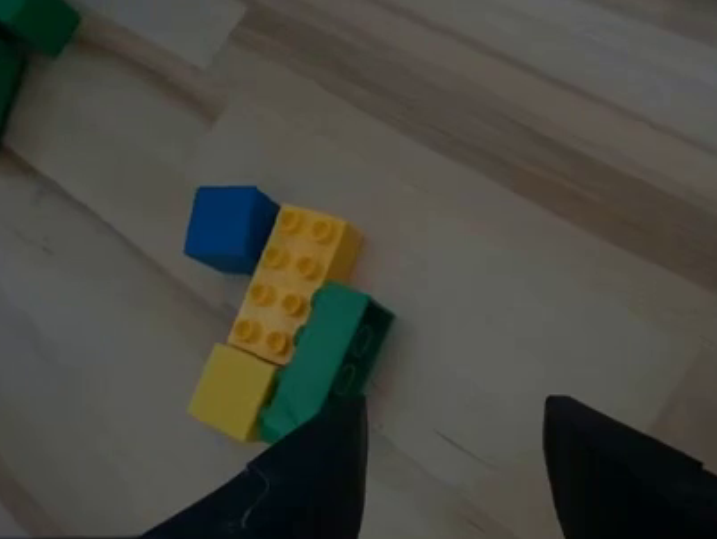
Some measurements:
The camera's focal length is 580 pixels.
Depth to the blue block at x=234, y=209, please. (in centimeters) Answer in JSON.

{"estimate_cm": 23.9}

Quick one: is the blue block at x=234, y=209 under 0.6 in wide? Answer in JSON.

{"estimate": false}

